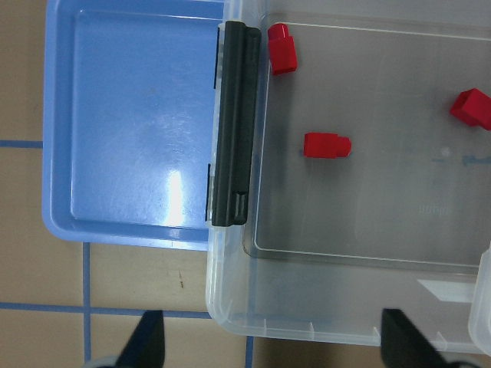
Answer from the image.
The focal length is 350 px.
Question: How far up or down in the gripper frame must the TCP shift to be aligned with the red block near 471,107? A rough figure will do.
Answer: up 126 mm

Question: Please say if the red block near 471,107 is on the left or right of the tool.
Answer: right

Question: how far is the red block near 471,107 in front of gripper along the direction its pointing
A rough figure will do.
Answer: about 307 mm

